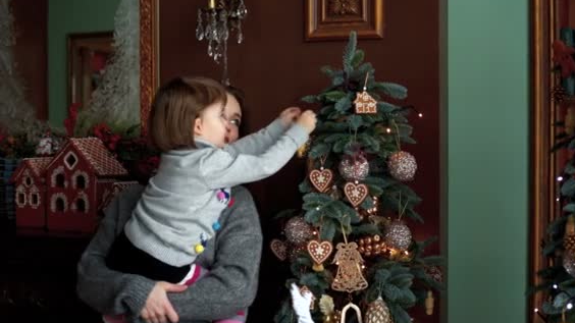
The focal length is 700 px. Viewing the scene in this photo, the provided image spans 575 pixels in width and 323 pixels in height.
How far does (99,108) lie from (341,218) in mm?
1542

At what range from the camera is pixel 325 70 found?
234 cm

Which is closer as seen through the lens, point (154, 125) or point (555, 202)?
point (154, 125)

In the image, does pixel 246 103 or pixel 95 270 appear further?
pixel 246 103

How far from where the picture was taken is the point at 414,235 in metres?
2.82

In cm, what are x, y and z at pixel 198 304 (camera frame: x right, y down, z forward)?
(-26, 41, 203)

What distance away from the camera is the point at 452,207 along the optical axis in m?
2.88

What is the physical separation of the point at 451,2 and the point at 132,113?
1.47 metres

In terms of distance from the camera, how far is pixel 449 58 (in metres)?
2.85

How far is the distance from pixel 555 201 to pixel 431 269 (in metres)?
0.67

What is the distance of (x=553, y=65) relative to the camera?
2.72 m

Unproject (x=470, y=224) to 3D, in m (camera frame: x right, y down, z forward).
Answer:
(0.75, 0.26, 2.87)

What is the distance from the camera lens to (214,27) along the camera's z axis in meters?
2.99

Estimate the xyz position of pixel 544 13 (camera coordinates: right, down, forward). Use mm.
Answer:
(1016, -584, 2770)

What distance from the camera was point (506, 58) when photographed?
2.82 meters

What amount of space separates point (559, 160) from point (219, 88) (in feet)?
4.85

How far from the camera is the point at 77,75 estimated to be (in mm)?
3257

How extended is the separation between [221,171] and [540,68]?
1437 mm

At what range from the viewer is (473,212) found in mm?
2864

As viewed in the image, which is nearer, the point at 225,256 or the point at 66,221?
the point at 225,256

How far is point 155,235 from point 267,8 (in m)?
1.32
